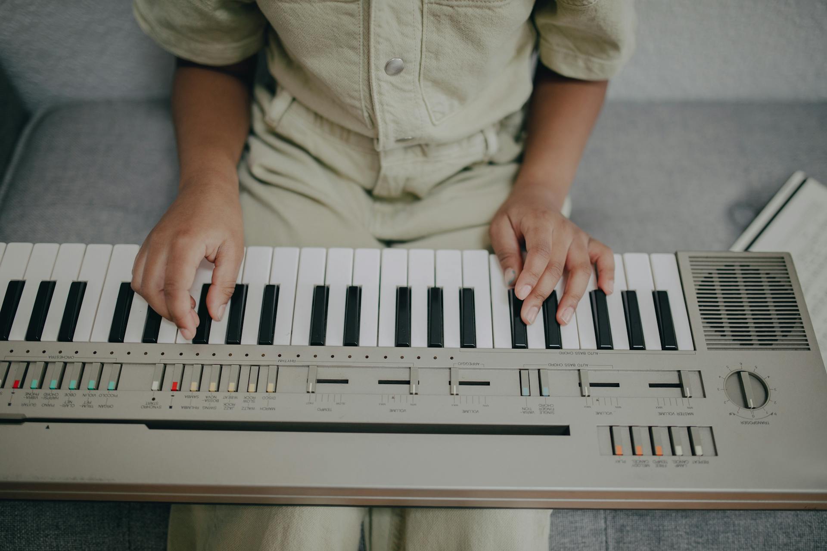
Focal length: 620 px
### Any idea how far the speaker grille @ 747,303 is from the white piano key @ 255,290, in metres? Number only.
0.364

### depth from camera for the white piano key @ 255,290
Report lengths in metres. Number only.
0.456

### please estimate depth for the push button row @ 657,441
Report lengths in metres. Number only.
0.409

